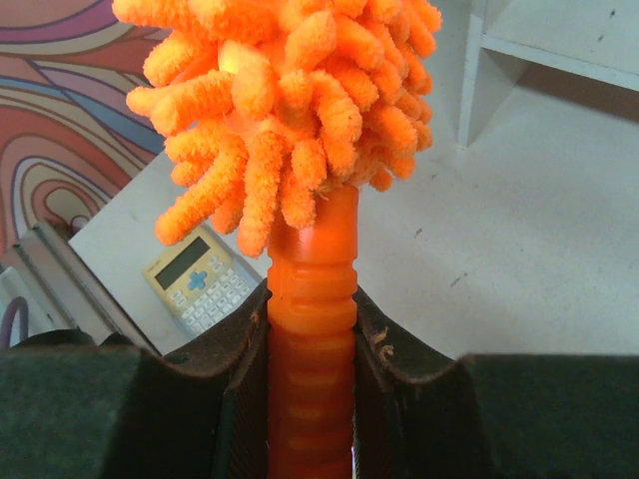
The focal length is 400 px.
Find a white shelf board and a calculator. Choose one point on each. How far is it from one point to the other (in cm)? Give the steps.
White shelf board: pixel (580, 37), depth: about 25.9 cm
Calculator: pixel (201, 279), depth: about 37.3 cm
Offset across the image: about 33.1 cm
Depth offset = 37.3 - 25.9 = 11.4 cm
Distance = sqrt(offset across the image^2 + depth offset^2) = sqrt(33.1^2 + 11.4^2) = 35.0 cm
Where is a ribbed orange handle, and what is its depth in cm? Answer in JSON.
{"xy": [312, 273], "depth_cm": 10.1}
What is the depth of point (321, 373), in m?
0.099
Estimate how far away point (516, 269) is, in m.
0.323
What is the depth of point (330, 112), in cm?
8.0
